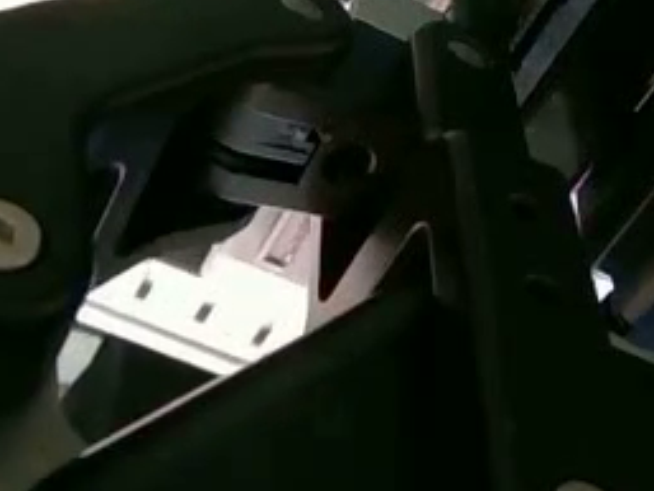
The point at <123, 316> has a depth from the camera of 68.2 centimeters.
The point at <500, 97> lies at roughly 10.7 centimeters from the camera.
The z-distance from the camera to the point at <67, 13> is 9.5 centimeters.
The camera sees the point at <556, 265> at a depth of 8.7 centimeters.
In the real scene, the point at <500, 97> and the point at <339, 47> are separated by 1.8 centimeters, point to point.
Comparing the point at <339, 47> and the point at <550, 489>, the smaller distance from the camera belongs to the point at <550, 489>.
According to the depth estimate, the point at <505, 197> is 9.2 centimeters from the camera.
